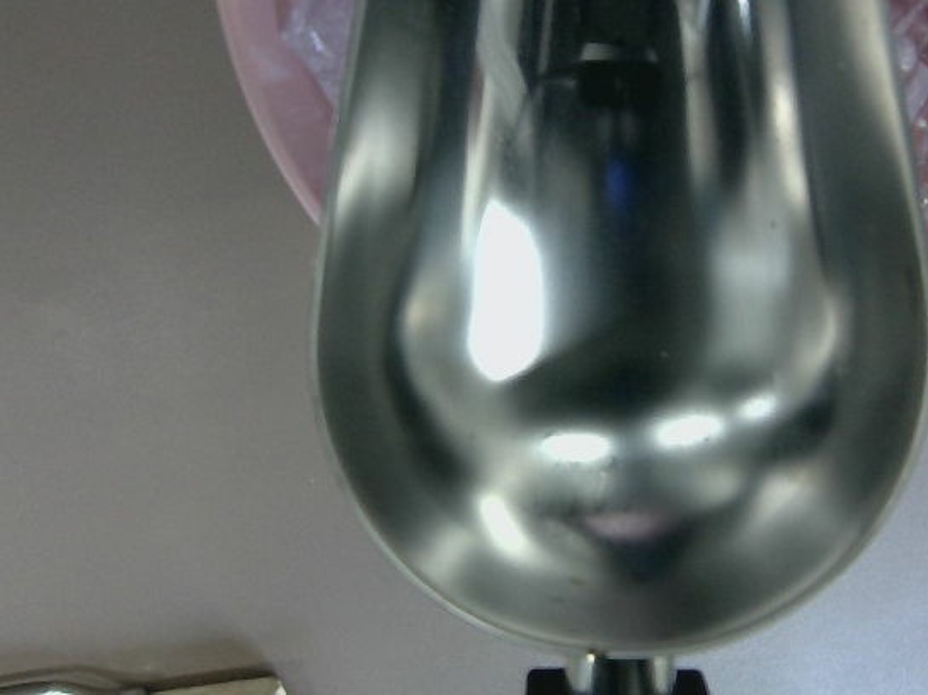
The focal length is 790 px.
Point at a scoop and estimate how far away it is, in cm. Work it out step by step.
Pixel: (625, 353)
Opposite edges: (320, 284), (927, 284)
Size in pixels = 927 - 320 = 607 px
Real size ≈ 10.2 cm
Depth = focal length × real size / size in pixels = 790 × 10.2 / 607 = 13.3 cm
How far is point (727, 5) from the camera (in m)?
0.128
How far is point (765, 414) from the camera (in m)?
0.131
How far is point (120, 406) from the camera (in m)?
0.301
